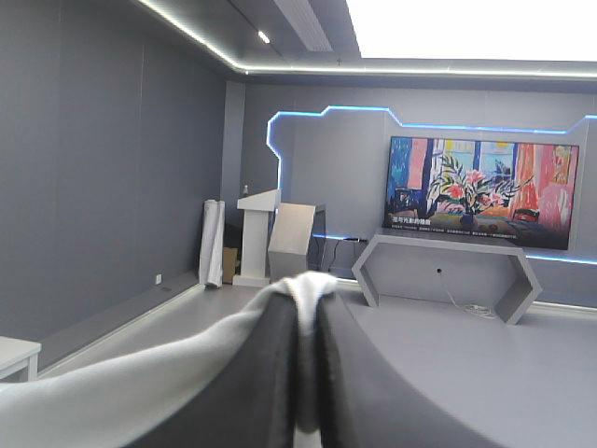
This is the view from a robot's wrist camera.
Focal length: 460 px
Looking through the camera, the surface at column 410, row 395 is about 0.073 m away.
Along the camera's viewing axis, the surface at column 441, row 427 is 0.067 m out.
Looking through the camera, the surface at column 432, row 428 is about 0.063 m away.
